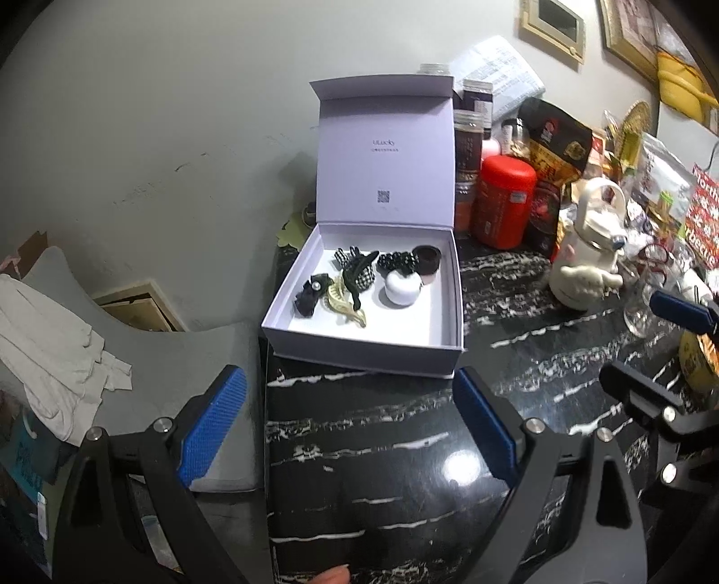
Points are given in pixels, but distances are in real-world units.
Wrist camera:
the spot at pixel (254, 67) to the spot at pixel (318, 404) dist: 58 cm
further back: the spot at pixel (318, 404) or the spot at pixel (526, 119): The spot at pixel (526, 119)
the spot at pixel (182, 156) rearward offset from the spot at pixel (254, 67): 9 cm
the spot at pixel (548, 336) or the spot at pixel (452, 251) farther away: The spot at pixel (452, 251)
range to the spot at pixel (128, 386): 54 cm
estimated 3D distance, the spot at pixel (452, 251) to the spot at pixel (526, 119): 34 cm
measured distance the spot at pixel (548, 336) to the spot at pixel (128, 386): 93 cm
